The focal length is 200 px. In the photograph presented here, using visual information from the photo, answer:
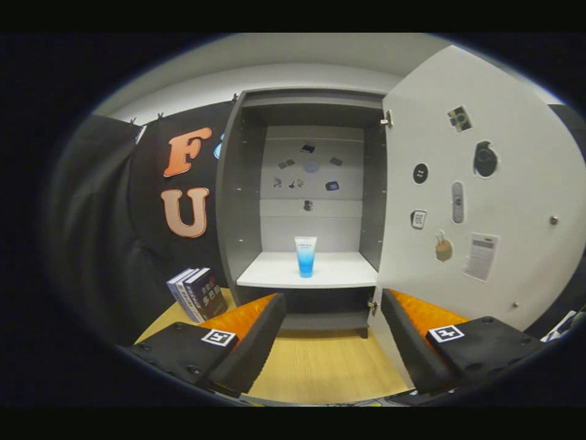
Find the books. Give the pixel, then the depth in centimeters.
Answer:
[196,293], 60.0 centimeters

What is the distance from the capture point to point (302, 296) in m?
0.764

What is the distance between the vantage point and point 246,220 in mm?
593

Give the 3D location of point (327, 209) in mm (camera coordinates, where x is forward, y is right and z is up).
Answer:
(720, 124, 45)

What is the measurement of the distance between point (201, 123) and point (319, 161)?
2.234ft

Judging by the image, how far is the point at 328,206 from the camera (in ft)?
2.356

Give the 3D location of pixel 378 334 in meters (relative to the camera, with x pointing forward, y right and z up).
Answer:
(0.447, 0.229, -0.382)

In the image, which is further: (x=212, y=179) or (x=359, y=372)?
(x=212, y=179)

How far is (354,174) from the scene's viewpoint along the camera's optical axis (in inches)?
27.37

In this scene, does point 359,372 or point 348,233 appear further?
point 348,233

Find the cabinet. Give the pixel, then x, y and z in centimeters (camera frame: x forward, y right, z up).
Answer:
(230, 201), at (48.7, -15.9, 5.2)

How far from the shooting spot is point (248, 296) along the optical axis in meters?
0.577

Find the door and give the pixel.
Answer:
(486, 195)

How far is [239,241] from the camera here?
0.539 m

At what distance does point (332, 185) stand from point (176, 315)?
0.919 metres

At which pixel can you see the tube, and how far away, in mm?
(305, 256), 498 mm

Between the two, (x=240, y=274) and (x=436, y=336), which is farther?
(x=240, y=274)

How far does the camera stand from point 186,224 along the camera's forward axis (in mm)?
936

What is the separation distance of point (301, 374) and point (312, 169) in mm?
790

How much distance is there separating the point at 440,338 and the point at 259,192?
0.711m

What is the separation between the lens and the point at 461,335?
0.051 metres
